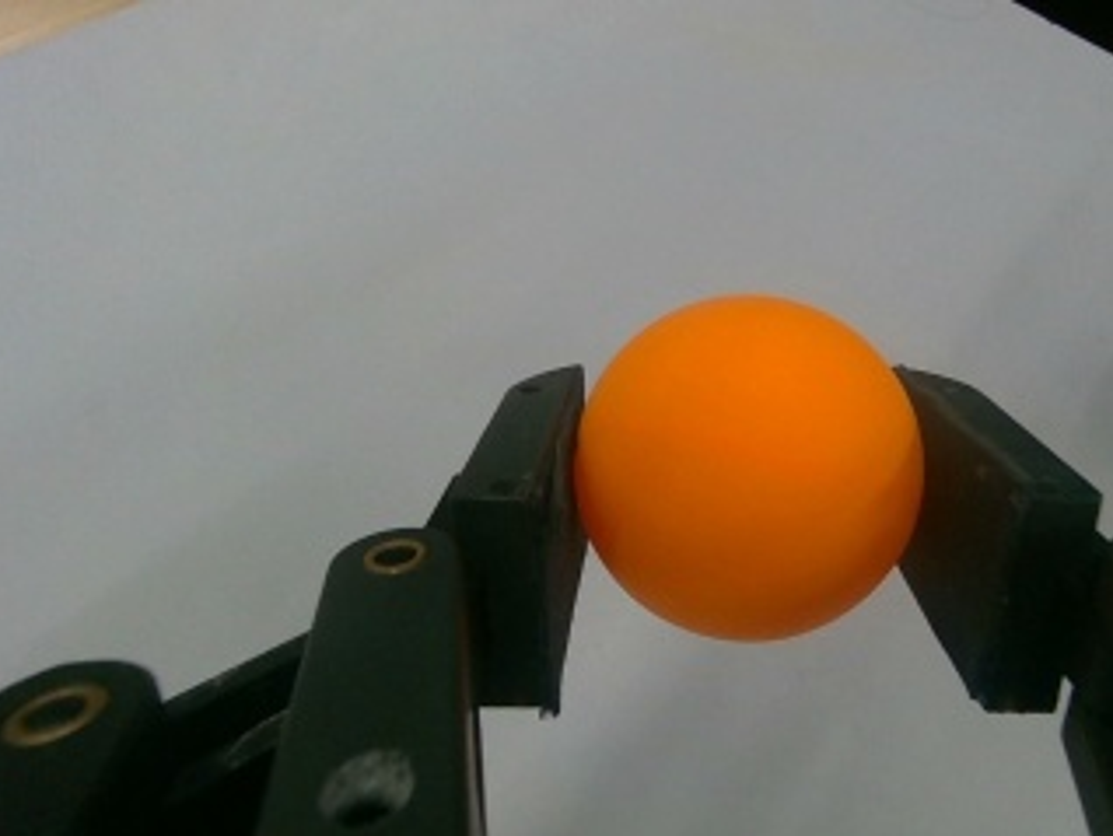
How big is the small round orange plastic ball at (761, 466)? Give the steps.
Physical size ≈ 4.1 cm
Opposite edges: (575, 466), (922, 466)
Size in pixels = 922 - 575 = 347 px
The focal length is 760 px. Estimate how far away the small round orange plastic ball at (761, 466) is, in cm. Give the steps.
Distance from the camera = focal length × physical size / size in pixels = 760 × 4.1 / 347 = 9.0 cm
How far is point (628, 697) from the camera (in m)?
0.179
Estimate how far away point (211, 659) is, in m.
0.168
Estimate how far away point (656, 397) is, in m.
0.086
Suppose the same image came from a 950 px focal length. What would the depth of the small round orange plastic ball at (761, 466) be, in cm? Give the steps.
Distance from the camera = focal length × physical size / size in pixels = 950 × 4.1 / 347 = 11.2 cm
